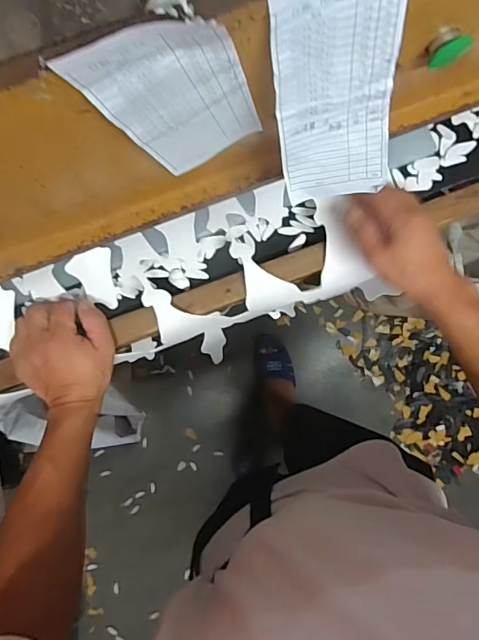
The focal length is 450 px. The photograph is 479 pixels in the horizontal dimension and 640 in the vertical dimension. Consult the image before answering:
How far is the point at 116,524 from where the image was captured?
1.449m

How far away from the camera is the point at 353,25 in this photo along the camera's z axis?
0.276 meters

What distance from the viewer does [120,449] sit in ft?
4.830

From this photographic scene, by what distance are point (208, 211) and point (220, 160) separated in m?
0.080

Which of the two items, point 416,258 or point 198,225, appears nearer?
point 416,258

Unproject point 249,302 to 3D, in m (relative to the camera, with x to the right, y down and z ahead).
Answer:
(0.013, -0.024, 0.559)

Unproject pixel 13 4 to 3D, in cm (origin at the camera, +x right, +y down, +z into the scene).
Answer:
(-13.7, -19.1, 26.0)

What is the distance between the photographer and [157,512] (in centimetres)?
145.7

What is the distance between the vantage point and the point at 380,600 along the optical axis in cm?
29.6

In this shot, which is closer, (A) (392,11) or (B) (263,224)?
(A) (392,11)

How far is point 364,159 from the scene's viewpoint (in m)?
0.389

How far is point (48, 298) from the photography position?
551mm

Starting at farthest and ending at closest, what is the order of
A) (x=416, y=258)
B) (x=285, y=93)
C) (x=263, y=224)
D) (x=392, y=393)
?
(x=392, y=393) → (x=263, y=224) → (x=416, y=258) → (x=285, y=93)

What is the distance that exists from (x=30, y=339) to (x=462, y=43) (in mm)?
525

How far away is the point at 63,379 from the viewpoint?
518mm

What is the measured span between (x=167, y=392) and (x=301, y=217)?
1.016 m

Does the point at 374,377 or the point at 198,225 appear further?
the point at 374,377

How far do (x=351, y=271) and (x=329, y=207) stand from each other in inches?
3.63

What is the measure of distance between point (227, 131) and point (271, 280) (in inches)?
8.01

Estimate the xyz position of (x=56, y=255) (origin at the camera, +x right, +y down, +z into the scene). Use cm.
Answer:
(-20.3, -7.4, 50.8)

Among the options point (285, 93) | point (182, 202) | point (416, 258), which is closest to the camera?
point (285, 93)

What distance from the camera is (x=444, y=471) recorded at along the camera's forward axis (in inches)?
56.30

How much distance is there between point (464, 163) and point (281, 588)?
0.515m
